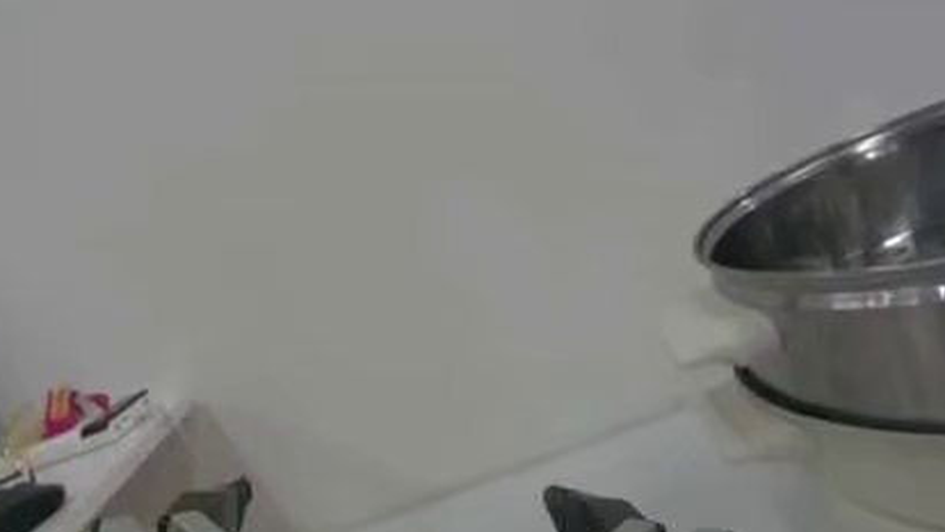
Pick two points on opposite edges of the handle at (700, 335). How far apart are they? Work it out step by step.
Actual size ≈ 4.3 cm
Opposite edges: (672, 350), (752, 310)
Size in the image = √((752 − 672)² + (350 − 310)²) = 89 px
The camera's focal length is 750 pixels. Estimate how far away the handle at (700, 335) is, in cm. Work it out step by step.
Distance from the camera = focal length × actual size ÷ size in the image = 750 × 4.3 ÷ 89 = 36.2 cm
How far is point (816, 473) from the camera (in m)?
0.386
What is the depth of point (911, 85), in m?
0.630
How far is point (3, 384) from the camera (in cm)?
81.4
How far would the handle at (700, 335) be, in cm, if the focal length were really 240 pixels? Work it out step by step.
Distance from the camera = focal length × actual size ÷ size in the image = 240 × 4.3 ÷ 89 = 11.6 cm
